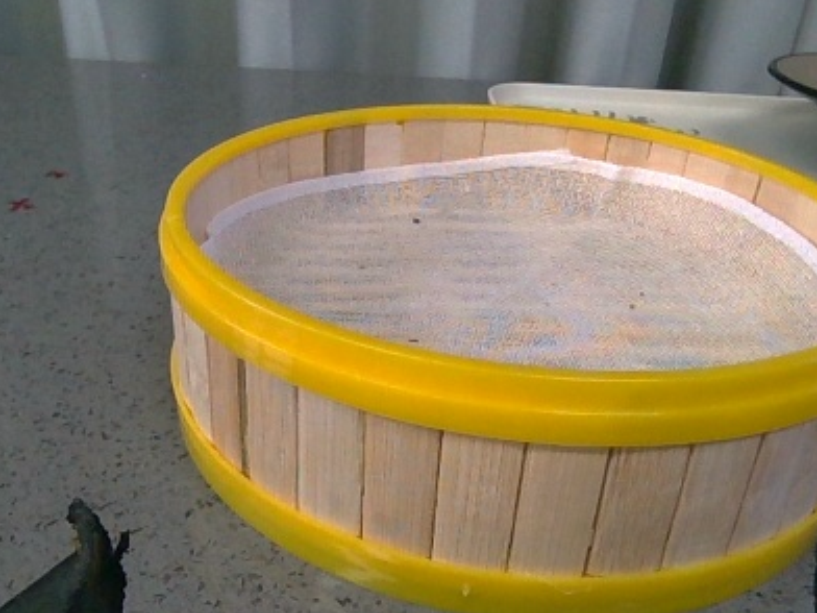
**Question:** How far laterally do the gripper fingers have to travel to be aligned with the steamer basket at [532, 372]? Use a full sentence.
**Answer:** The lateral shift required before the jaws line up with the steamer basket at [532, 372] is 2.1 cm right.

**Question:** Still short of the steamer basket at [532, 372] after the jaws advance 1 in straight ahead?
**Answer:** yes

